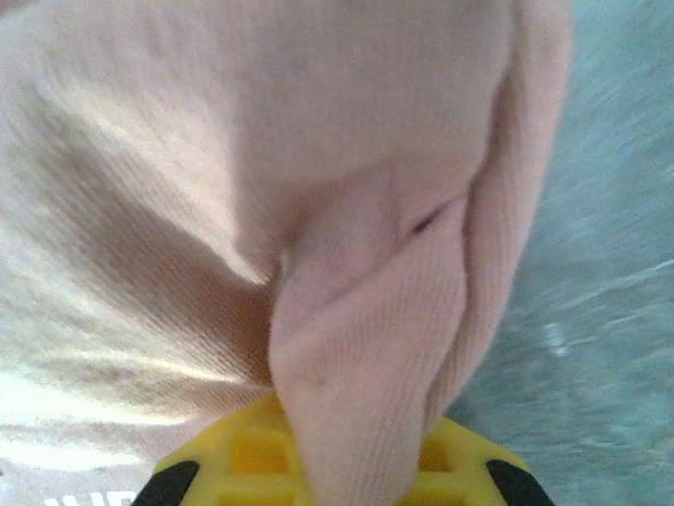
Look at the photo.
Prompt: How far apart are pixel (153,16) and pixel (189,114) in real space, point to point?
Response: 18mm.

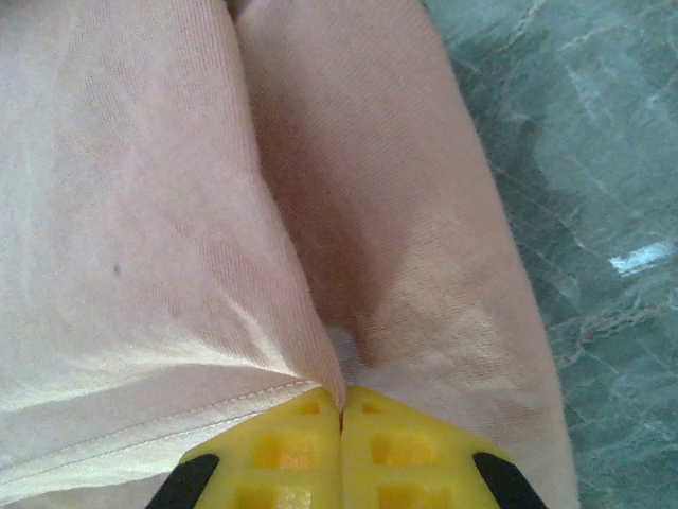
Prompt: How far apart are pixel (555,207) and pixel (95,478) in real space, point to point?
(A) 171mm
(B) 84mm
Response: A

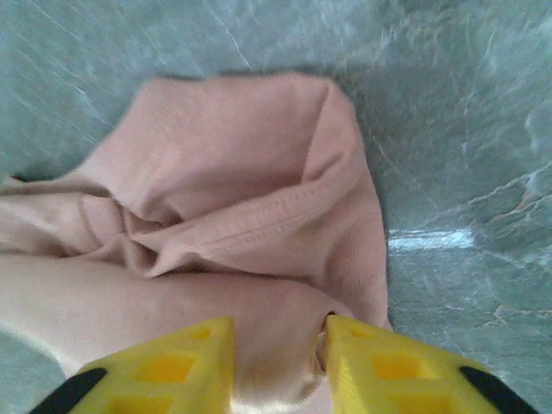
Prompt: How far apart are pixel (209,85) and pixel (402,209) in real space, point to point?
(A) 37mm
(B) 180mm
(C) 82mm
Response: C

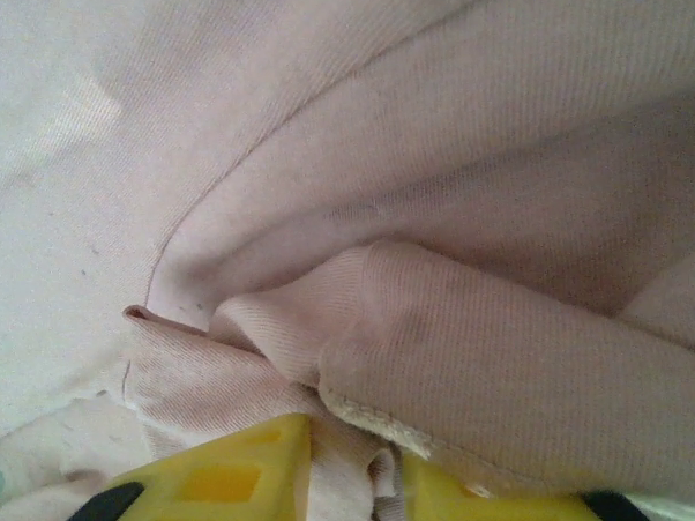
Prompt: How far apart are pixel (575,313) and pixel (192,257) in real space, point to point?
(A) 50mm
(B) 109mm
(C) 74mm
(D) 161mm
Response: B

